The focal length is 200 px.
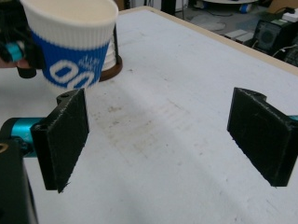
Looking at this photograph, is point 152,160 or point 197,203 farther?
point 152,160

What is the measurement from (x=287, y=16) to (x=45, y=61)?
1770 millimetres

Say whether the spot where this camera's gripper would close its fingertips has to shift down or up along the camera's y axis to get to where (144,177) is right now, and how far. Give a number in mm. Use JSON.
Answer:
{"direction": "down", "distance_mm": 70}

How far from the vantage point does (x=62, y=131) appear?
3.12 inches

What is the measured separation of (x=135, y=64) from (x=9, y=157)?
0.38 meters

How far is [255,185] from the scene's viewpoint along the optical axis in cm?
23.1

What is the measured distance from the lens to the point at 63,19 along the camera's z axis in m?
0.15

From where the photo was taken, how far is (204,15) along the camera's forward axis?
2828mm

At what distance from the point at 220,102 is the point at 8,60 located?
0.959 ft

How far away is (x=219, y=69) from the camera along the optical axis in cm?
41.1

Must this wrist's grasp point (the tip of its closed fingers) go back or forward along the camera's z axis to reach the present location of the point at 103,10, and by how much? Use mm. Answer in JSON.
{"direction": "forward", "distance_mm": 77}

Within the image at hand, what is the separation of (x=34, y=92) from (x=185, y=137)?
0.27 meters

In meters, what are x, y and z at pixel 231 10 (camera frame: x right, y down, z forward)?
(1.197, -1.471, 2.965)

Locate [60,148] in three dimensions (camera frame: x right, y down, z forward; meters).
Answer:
(-0.034, 0.014, 0.077)

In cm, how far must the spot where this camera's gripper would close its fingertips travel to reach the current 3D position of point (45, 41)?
12.5

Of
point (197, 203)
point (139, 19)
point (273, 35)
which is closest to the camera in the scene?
point (197, 203)

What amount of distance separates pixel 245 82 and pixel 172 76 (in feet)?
0.44

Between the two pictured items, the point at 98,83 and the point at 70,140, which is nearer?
the point at 70,140

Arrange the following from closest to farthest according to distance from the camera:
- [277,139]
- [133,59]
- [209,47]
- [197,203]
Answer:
[277,139] < [197,203] < [133,59] < [209,47]

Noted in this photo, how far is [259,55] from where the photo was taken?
45.3 centimetres

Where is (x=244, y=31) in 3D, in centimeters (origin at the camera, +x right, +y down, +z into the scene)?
(106.1, -89.8, 227.5)

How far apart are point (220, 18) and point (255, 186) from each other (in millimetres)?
2965

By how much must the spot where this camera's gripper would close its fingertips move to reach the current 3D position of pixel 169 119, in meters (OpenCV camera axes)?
(0.026, 0.006, 0.193)

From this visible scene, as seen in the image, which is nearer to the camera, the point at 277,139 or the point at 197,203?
the point at 277,139

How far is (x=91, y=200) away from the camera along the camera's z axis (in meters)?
0.22

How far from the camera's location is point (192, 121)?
30.3 centimetres

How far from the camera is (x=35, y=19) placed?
6.08 inches
